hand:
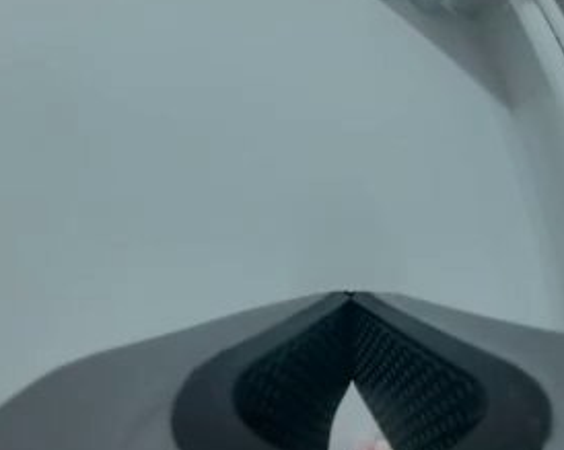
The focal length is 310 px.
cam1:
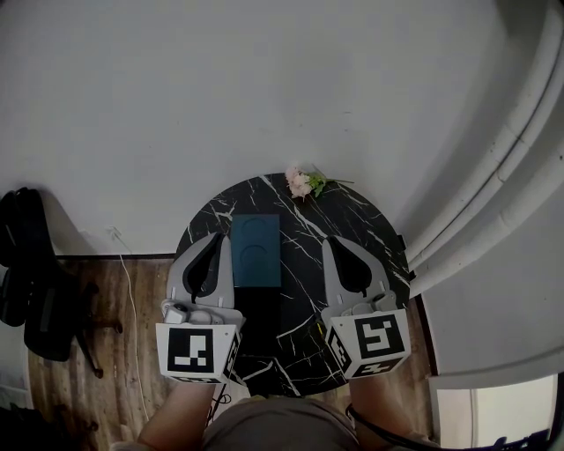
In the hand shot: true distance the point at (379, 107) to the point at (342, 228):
33.4 centimetres
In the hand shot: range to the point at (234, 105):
62.6 centimetres
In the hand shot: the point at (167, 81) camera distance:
59.8 centimetres
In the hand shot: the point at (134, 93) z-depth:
57.8 centimetres
